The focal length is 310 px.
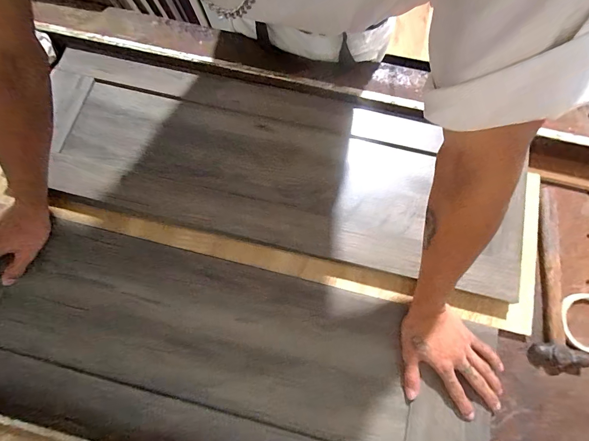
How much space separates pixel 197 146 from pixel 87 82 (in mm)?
245

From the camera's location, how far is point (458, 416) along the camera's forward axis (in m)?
0.455

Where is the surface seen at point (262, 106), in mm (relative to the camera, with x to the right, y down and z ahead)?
(-57, -205, 565)

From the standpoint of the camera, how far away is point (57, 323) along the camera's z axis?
1.600ft

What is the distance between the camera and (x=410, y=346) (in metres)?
0.457

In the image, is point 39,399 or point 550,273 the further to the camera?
point 550,273

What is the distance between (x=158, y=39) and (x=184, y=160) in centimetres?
31.0

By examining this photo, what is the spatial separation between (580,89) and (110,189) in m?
0.575

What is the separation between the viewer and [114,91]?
0.571m

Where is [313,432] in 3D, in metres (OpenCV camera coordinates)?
(0.028, 0.303, 0.449)

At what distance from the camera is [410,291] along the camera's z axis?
1.613 feet

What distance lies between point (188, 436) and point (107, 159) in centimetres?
44.7

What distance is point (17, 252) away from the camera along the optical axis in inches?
19.89

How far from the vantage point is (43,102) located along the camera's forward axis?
15.07 inches

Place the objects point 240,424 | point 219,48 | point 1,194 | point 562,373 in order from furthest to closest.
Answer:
point 219,48
point 1,194
point 562,373
point 240,424

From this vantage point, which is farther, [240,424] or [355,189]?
[355,189]

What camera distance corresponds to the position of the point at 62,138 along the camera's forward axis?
53.6cm

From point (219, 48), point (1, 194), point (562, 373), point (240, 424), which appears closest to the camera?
point (240, 424)

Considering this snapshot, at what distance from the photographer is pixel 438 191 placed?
332 millimetres

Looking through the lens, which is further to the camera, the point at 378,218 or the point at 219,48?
the point at 219,48

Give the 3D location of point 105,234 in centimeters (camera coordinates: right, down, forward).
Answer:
(-31.7, 2.3, 52.8)

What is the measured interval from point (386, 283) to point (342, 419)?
0.680 ft

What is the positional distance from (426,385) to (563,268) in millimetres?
315
